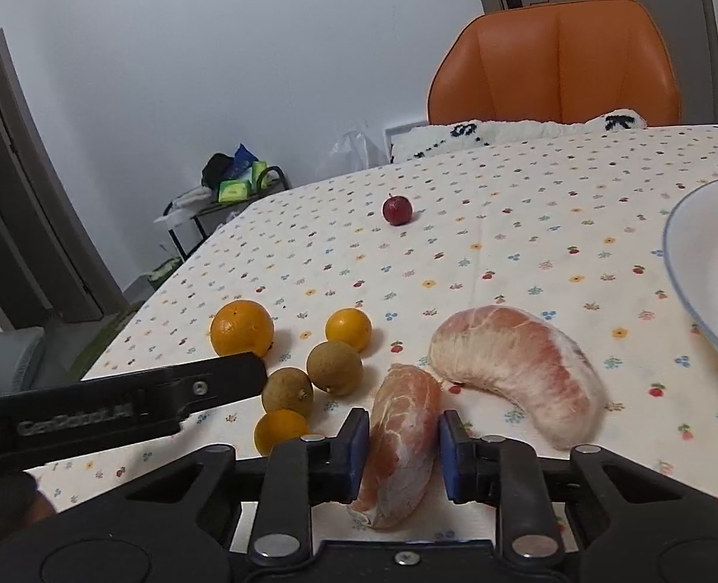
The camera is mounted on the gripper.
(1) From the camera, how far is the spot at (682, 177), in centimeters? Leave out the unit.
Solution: 26.6
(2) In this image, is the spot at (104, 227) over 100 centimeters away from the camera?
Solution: yes
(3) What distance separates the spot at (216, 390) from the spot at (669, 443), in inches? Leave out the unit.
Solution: 6.4
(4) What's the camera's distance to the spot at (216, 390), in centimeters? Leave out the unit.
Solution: 14.2
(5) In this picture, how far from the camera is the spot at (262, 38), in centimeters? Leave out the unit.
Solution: 157.2
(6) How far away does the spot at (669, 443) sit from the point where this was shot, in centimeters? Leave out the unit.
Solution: 12.3
